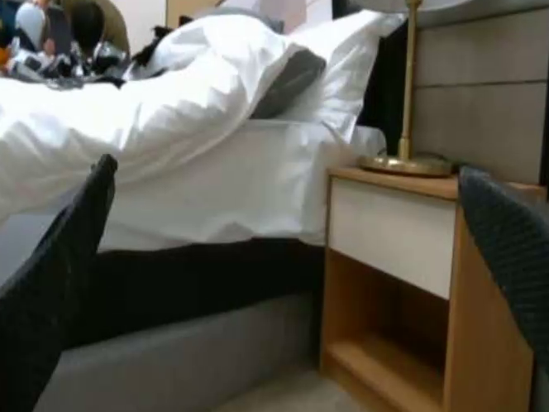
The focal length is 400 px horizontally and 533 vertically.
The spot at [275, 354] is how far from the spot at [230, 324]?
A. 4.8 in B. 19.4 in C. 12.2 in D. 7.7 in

D

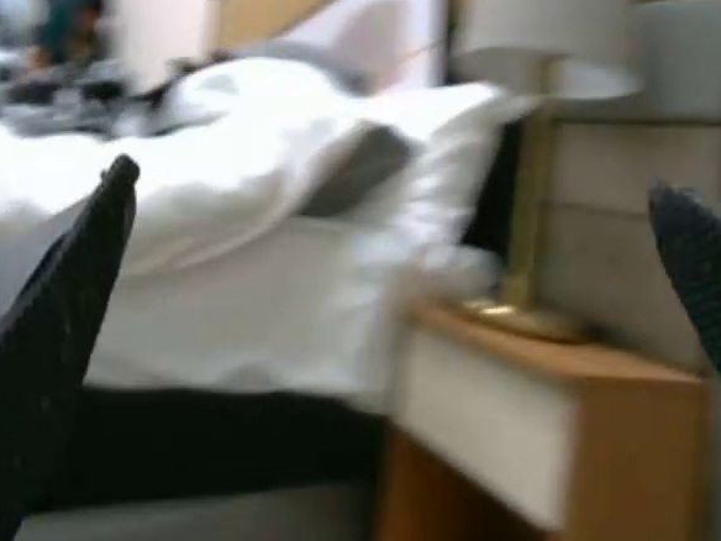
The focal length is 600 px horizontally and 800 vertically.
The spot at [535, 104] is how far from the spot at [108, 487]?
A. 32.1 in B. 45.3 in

A

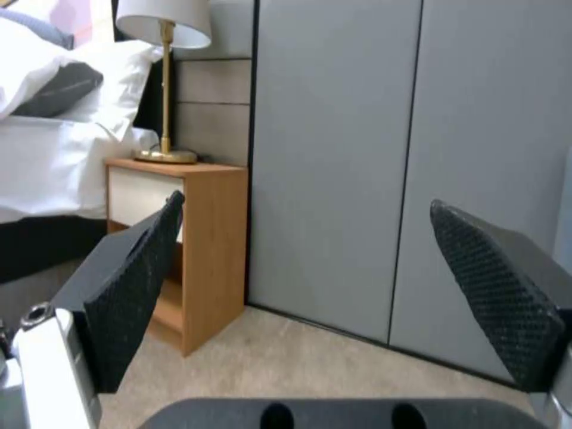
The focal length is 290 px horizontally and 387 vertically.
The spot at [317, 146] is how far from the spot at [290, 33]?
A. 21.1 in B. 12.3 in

B

